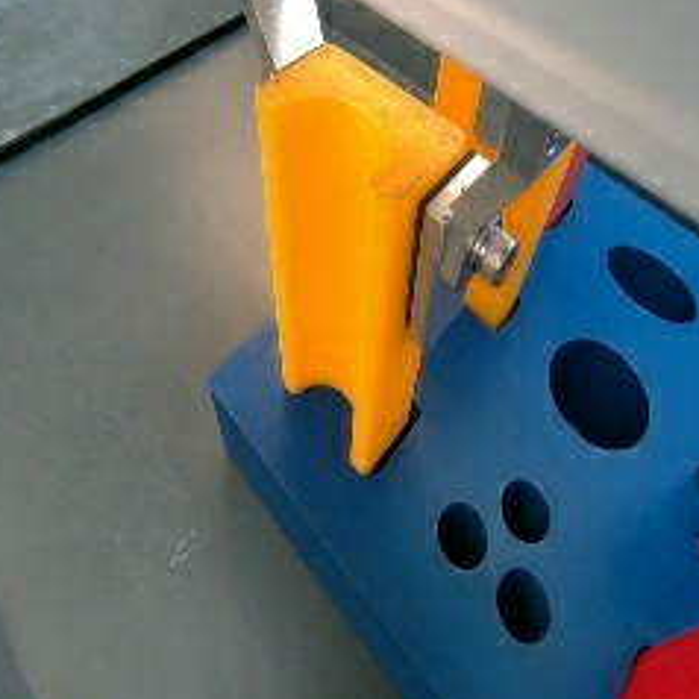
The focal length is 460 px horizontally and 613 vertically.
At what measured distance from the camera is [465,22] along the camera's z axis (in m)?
0.073

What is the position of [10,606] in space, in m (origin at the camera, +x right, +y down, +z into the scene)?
(-0.147, 0.084, 0.197)

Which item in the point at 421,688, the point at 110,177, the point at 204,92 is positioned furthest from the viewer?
the point at 204,92

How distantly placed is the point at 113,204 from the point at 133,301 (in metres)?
0.070

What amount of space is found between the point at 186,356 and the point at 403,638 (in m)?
0.167

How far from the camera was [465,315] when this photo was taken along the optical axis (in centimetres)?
21.6

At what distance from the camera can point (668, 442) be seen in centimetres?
19.1

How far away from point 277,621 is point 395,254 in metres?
0.142

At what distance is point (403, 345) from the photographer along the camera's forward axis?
146 mm

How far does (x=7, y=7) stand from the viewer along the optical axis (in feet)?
1.046

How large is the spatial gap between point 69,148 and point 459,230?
0.335 m

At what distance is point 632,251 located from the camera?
0.243m

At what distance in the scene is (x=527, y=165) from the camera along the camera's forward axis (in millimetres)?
102

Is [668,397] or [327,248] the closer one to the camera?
[327,248]

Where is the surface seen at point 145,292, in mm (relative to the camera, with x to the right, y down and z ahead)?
(-124, -26, 276)

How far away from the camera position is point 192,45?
391 mm

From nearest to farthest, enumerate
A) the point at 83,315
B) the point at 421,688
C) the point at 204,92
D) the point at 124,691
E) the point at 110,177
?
1. the point at 421,688
2. the point at 124,691
3. the point at 83,315
4. the point at 110,177
5. the point at 204,92

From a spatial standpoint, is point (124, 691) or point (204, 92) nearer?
point (124, 691)

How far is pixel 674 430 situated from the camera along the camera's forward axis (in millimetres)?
194

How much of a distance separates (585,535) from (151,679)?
0.584 feet

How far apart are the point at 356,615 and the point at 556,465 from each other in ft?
0.300

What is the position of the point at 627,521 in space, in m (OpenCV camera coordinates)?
(0.106, 0.049, 0.175)
